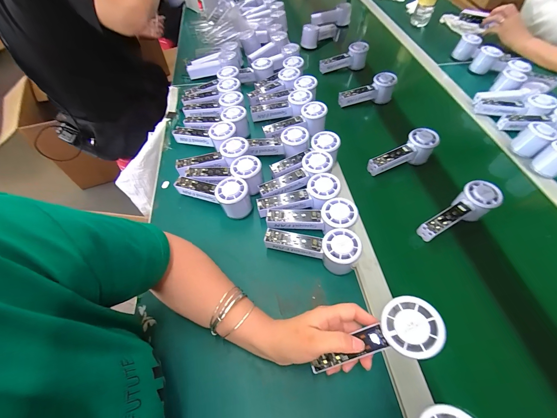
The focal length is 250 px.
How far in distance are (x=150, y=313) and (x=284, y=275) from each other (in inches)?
8.26

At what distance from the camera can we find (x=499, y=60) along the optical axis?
73.5 centimetres

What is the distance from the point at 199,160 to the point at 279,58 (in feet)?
1.393

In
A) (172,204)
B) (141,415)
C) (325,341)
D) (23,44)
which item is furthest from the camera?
(23,44)

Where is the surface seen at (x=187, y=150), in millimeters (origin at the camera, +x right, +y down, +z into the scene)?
(-208, -133, 565)

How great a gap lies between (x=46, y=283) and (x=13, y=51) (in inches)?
35.64

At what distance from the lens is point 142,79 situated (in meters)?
0.799

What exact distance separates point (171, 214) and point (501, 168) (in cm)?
77.8

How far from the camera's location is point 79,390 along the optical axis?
17.8 centimetres

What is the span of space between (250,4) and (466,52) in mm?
805

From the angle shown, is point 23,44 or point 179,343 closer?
point 179,343

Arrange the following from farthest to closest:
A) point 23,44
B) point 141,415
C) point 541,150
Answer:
point 23,44 → point 541,150 → point 141,415

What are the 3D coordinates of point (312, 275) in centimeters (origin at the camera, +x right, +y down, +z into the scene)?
(5.5, 10.9, 40.6)

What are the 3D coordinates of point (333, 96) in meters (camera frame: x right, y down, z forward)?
(0.185, -0.378, 0.837)

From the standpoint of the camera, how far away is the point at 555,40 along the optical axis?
84.1 centimetres

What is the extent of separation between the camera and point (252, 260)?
1.377 ft

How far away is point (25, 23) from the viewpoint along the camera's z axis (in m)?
0.608

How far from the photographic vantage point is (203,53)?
0.782 metres

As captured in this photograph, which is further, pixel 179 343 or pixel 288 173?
pixel 288 173

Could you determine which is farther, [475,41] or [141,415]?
[475,41]

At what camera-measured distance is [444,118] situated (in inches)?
30.97

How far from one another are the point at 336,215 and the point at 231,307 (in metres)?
0.211

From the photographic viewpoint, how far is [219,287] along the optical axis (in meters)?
0.344
